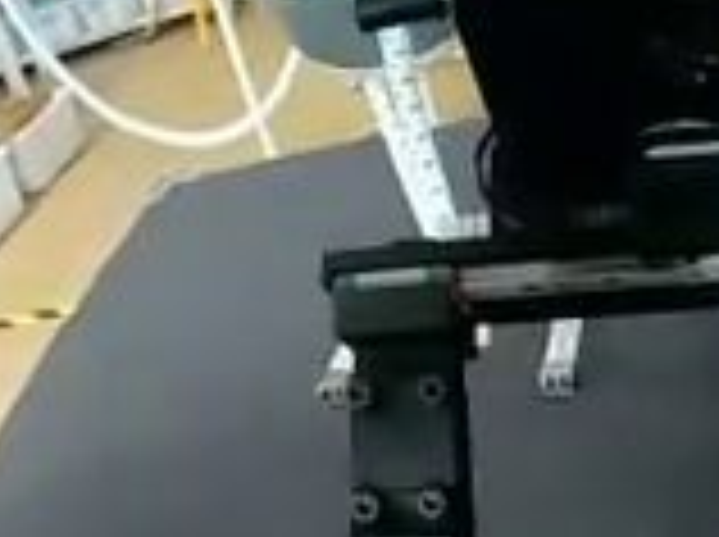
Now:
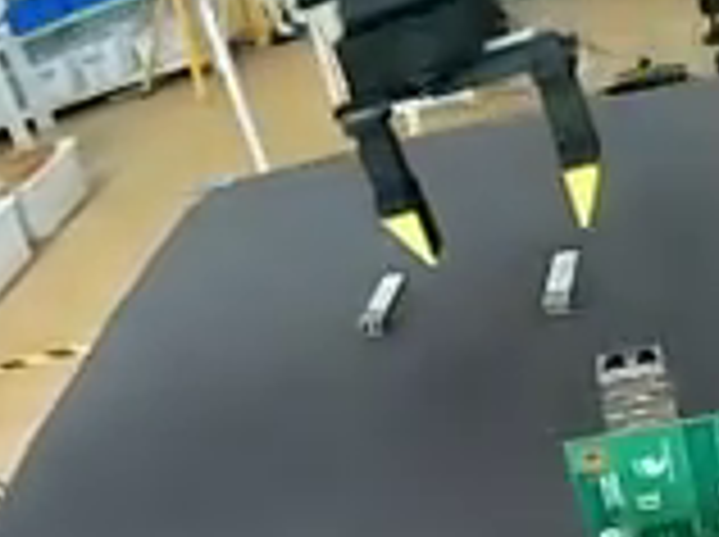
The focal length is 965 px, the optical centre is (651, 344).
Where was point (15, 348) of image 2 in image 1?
[3, 306]
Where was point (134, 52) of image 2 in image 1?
out of view
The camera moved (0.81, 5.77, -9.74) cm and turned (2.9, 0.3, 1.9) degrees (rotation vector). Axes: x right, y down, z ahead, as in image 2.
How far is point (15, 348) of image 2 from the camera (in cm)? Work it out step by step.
Match in image 1: (3, 306)
Lens distortion: too large to triangulate
Depth by eye ~ 227.4 cm
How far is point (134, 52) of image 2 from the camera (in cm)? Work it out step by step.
Match in image 1: out of view, so can't triangulate
Depth by eye ~ 375.5 cm
